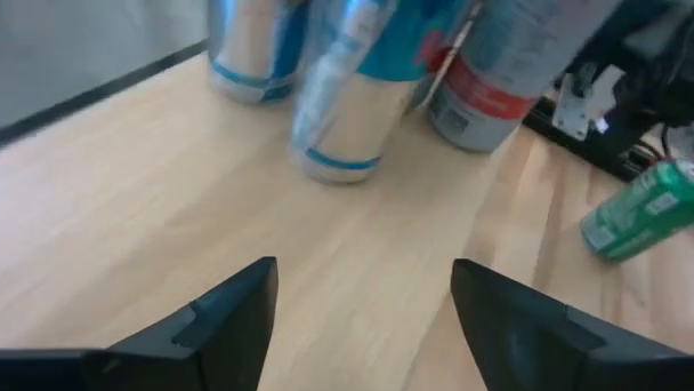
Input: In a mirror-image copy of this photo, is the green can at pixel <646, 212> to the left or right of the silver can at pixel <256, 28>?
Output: left
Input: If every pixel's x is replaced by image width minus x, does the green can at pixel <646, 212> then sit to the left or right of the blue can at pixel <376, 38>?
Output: left
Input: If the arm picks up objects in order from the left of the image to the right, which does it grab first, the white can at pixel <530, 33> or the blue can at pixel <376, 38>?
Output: the blue can
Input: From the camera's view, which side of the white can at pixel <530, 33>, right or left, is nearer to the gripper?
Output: left
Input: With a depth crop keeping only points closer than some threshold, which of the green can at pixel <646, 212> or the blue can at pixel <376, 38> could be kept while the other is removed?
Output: the blue can
